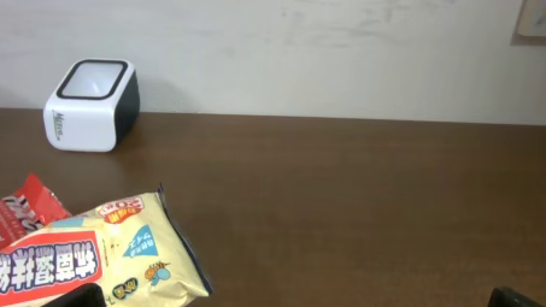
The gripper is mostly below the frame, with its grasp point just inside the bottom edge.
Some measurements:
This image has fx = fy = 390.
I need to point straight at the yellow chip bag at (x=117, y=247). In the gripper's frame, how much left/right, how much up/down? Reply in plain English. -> Shift 13.3 cm left and 10.7 cm down.
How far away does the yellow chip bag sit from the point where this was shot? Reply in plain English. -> Looks like 29.0 cm.
